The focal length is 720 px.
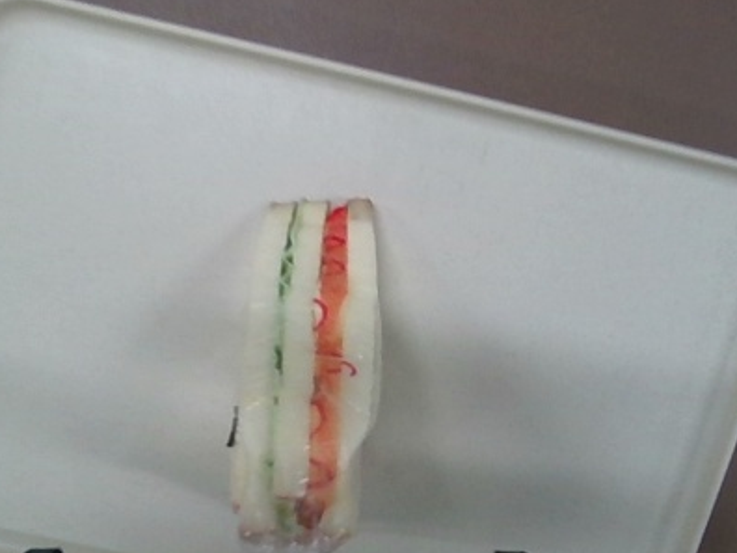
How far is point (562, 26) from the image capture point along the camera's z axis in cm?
31.9

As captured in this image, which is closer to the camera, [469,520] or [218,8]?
[218,8]

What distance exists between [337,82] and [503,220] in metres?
0.094

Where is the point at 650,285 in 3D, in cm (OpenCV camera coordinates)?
(12.8, 0.5, 33.3)

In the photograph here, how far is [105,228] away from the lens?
322 mm

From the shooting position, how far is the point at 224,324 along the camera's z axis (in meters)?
0.330

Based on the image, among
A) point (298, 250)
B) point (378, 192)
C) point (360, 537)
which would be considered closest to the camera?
point (298, 250)

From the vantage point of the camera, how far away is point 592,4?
319 millimetres

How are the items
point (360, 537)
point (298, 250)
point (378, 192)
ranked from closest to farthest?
point (298, 250)
point (378, 192)
point (360, 537)

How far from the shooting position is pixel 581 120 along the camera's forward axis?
32.4cm

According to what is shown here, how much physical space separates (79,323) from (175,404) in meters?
0.058

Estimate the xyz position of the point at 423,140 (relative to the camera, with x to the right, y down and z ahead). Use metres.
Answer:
(0.024, -0.059, 0.322)

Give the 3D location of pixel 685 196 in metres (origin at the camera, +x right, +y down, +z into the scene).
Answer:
(0.140, -0.035, 0.329)

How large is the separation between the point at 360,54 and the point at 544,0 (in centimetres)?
8.1

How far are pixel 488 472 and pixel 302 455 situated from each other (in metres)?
0.125

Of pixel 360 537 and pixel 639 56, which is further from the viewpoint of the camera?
pixel 360 537

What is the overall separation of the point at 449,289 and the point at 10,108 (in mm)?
210

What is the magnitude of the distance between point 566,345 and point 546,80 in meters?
0.118

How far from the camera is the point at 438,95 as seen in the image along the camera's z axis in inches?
12.58

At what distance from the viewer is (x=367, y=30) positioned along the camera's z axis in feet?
1.040

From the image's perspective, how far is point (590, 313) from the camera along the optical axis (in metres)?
0.334

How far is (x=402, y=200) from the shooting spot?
0.325 meters
